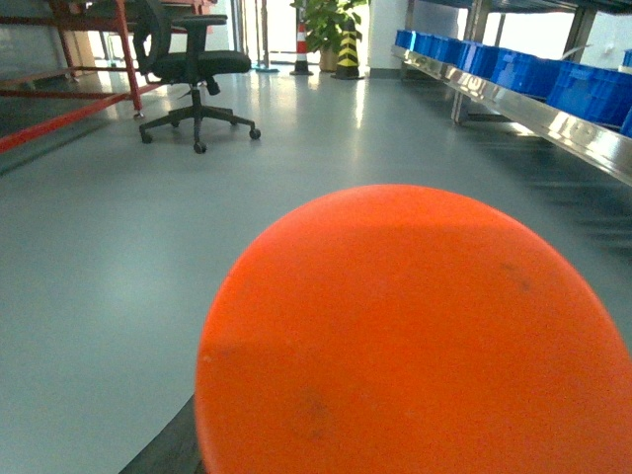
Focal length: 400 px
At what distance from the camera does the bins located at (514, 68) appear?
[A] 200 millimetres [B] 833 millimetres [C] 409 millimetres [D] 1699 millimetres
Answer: D
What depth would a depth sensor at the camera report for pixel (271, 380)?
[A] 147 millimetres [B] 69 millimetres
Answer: B
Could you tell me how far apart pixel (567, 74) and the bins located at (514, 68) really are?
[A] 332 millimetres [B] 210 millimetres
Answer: A
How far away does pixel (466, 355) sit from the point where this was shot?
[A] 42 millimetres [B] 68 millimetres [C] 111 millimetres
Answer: B
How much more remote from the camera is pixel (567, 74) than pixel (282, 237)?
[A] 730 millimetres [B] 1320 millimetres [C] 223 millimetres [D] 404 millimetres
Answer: B
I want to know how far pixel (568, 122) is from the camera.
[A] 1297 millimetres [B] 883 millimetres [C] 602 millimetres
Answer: A
